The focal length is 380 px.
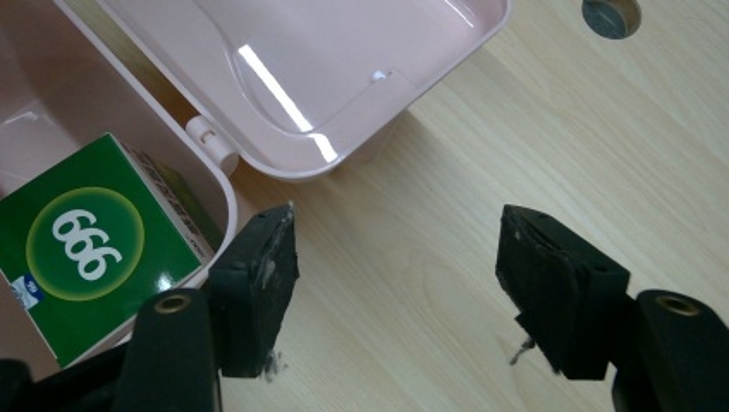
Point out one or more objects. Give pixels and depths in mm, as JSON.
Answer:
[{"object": "wooden table", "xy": [482, 145], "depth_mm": 277}, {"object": "green packet", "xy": [81, 246], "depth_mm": 176}]

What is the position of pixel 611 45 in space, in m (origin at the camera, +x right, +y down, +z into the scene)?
(0.198, -0.128, 0.297)

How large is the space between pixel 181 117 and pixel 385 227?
0.167m

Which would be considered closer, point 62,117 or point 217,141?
point 217,141

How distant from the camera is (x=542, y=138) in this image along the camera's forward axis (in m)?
0.280

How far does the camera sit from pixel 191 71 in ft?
0.521

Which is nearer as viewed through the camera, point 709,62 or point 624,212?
point 624,212

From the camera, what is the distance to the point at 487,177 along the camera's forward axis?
273mm

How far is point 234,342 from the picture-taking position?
0.235 ft

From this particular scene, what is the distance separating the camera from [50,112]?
0.265 metres

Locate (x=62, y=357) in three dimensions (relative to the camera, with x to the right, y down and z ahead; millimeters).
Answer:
(-137, 69, 168)

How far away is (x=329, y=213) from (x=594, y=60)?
241mm

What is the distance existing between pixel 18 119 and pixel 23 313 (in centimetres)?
13.6

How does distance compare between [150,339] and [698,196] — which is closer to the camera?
[150,339]

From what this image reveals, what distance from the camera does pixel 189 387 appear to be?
0.165 ft

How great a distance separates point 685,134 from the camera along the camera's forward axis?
0.285 metres

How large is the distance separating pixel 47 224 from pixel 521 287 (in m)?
0.210

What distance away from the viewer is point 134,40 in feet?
0.484
